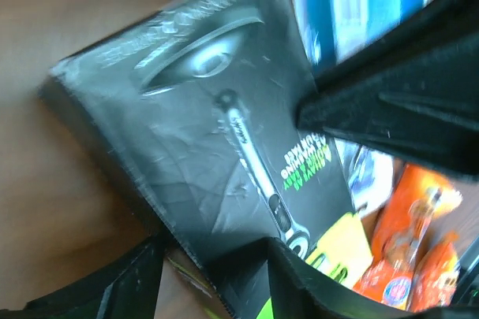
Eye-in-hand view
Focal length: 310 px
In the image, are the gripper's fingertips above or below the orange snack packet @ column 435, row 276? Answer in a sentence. In the image, the gripper's fingertips are above the orange snack packet @ column 435, row 276.
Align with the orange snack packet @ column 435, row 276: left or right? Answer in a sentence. The orange snack packet @ column 435, row 276 is positioned to the gripper's right.
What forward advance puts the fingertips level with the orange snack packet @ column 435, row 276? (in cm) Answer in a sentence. The approach-axis offset between the TCP and the orange snack packet @ column 435, row 276 is 7.9 cm.
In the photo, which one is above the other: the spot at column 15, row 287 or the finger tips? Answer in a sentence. In the photo, the finger tips are above the spot at column 15, row 287.
